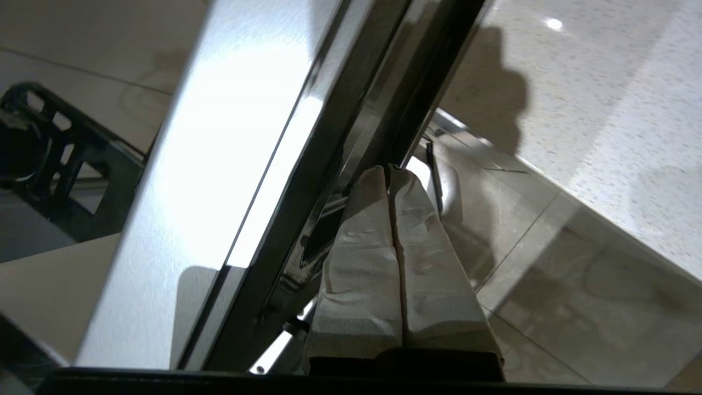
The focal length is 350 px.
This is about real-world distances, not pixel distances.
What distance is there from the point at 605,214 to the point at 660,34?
148 millimetres

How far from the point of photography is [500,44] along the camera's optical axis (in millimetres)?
305

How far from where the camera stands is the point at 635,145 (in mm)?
293

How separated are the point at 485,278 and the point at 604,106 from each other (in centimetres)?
94.6

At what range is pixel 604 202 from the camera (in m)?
0.304

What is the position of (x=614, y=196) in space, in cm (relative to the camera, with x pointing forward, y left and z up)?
(30.1, -22.6, 0.1)

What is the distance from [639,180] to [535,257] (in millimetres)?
885

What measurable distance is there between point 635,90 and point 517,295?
0.973 metres

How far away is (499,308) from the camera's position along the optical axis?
1.146 metres

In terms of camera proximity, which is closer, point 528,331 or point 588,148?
point 588,148

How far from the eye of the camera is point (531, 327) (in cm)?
112.1

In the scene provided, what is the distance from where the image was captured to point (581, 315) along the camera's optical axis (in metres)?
1.067

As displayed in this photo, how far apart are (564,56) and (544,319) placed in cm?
104.5

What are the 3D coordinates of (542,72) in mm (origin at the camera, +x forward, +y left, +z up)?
(300, -162, 108)

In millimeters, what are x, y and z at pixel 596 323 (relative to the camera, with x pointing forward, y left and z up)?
(1055, -739, -378)

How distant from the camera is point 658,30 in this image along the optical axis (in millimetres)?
278

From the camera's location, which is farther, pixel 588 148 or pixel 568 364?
pixel 568 364

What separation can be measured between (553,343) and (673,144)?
1.031 m

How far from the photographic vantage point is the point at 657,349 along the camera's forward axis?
101.2 centimetres

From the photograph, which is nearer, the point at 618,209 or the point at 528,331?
the point at 618,209

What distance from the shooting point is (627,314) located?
1023mm
